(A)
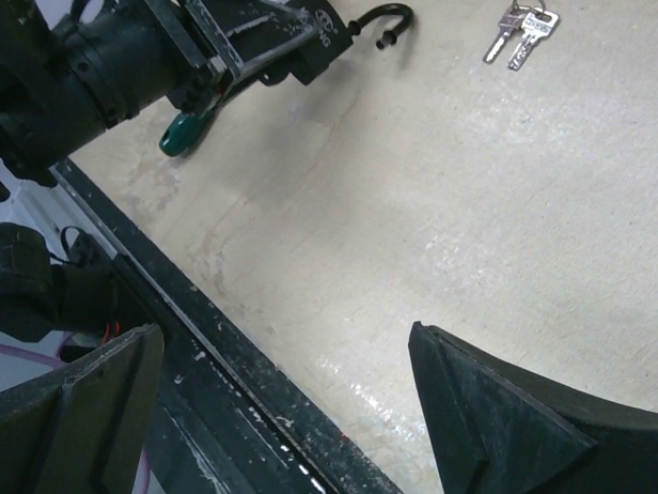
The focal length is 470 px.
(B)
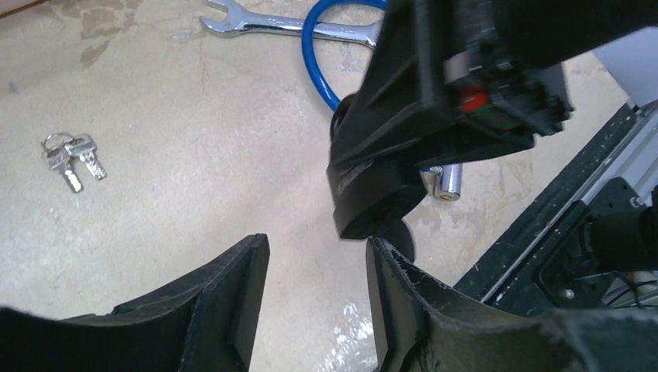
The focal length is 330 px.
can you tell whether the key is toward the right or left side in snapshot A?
right
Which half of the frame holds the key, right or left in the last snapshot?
left
